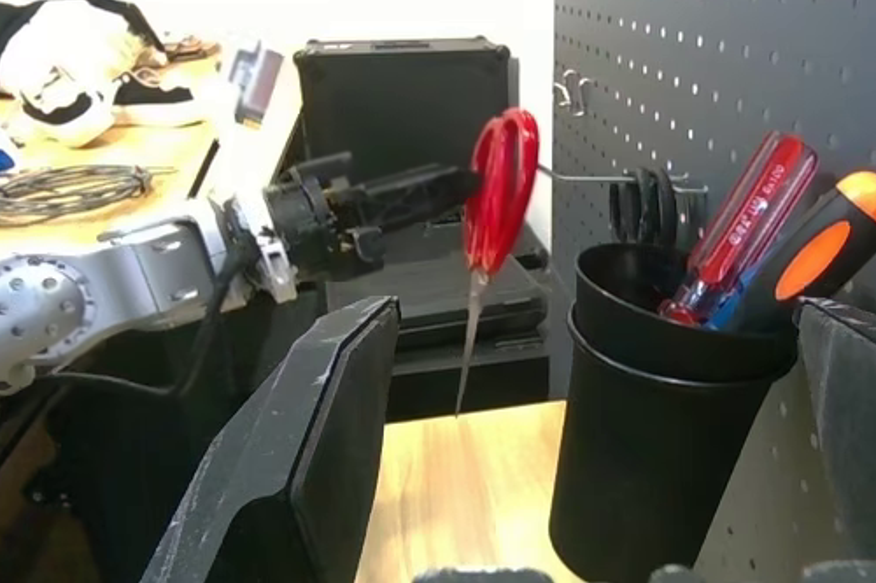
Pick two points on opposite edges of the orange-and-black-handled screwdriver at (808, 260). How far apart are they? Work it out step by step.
Actual size ≈ 2.3 cm
Endpoints: (784, 237), (838, 290)
Size in pixels = √((838 − 784)² + (290 − 237)²) = 76 px
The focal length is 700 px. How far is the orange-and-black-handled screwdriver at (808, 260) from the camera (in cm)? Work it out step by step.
Depth = focal length × actual size / size in pixels = 700 × 2.3 / 76 = 21.2 cm
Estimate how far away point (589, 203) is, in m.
0.577
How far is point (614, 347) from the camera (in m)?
0.226
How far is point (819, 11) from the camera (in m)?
0.266
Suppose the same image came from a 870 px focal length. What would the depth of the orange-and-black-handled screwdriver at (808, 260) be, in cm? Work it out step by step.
Depth = focal length × actual size / size in pixels = 870 × 2.3 / 76 = 26.3 cm
